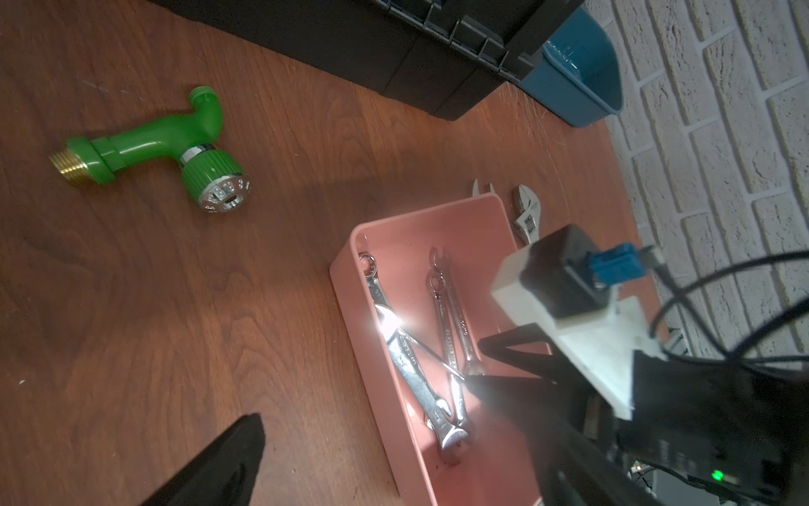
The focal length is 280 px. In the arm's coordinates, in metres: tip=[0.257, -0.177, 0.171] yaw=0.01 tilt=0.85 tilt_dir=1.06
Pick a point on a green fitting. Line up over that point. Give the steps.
Green fitting: pixel (181, 135)
Where the gripper would land: (303, 365)
Gap right in the image ≈ -0.099 m
Gap up in the image ≈ 0.149 m
Image right, in the arm's axes = (cos(yaw), sin(yaw)) = (cos(0.01), sin(0.01)) = (1.000, 0.010)
Image up, in the arm's axes = (-sin(yaw), cos(yaw)) = (-0.010, 1.000)
Move = gap right × image right + gap up × image up = -0.099 × (1.000, 0.010) + 0.149 × (-0.010, 1.000) = (-0.100, 0.148) m
New position = tip + move = (0.257, -0.177) + (-0.100, 0.148) = (0.157, -0.029) m
Distance to move = √((-0.100)² + 0.148²) = 0.179 m
Lined up to begin with (within 0.02 m)? 0.179 ≥ 0.02, so no
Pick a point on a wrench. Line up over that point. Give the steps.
Wrench: pixel (434, 280)
Where the gripper would land: (303, 365)
Gap right in the image ≈ 0.131 m
Gap up in the image ≈ 0.076 m
Image right, in the arm's axes = (cos(yaw), sin(yaw)) = (cos(0.01), sin(0.01)) = (1.000, 0.010)
Image up, in the arm's axes = (-sin(yaw), cos(yaw)) = (-0.010, 1.000)
Move = gap right × image right + gap up × image up = 0.131 × (1.000, 0.010) + 0.076 × (-0.010, 1.000) = (0.130, 0.077) m
New position = tip + move = (0.257, -0.177) + (0.130, 0.077) = (0.387, -0.100) m
Distance to move = √(0.130² + 0.077²) = 0.151 m
Lined up to begin with (within 0.02 m)? 0.151 ≥ 0.02, so no
